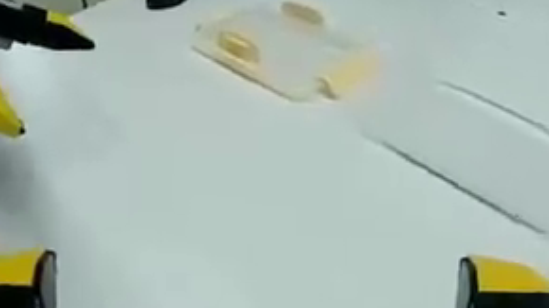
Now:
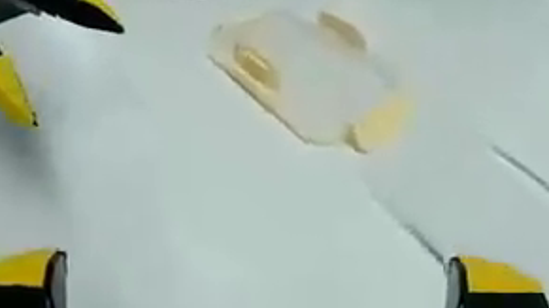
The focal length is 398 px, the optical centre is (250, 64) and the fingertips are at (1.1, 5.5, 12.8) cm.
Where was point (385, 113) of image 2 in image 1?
[351, 69]
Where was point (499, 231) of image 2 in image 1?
[463, 143]
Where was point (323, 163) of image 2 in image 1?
[304, 113]
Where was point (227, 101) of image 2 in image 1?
[213, 80]
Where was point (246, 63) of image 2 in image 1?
[229, 46]
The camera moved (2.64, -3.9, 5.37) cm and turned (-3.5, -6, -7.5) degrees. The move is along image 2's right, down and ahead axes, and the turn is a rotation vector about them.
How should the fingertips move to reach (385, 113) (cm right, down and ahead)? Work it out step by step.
In image 1: (351, 69)
Lens distortion: small
Corrected for the turn = (351, 69) rotated by (3.5, 6, 7.5) degrees = (397, 61)
Disparity in y = 61 − 113 = -52 px
Pixels from centre = 61 − 64 = -3 px
Depth = (focal length × move down − pixels from centre × move ahead) / disparity = (398 × (-3.9) − (-3) × 5.37) / (-52) = (-1552.2 − (-16.11)) / (-52) = -1536.09 / (-52) = 29.5 cm
Right of the camera ≈ 10.4 cm
Down from the camera ≈ 3.8 cm
From the fingertips = (right, down, depth) − fingertips = (10.4, 3.8, 29.5) − (1.1, 5.5, 12.8) = (9.3, -1.7, 16.7) cm
Between the fingers? no
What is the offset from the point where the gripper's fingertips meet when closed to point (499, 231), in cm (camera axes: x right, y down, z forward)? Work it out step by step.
In image 1: (463, 143)
Lens distortion: too large to triangulate
Depth by eye ≈ 19.6 cm
Right of the camera ≈ 15.4 cm
Down from the camera ≈ 10.3 cm
From the fingertips = (right, down, depth) − fingertips = (15.4, 10.3, 19.6) − (1.1, 5.5, 12.8) = (14.3, 4.8, 6.8) cm
Between the fingers? no
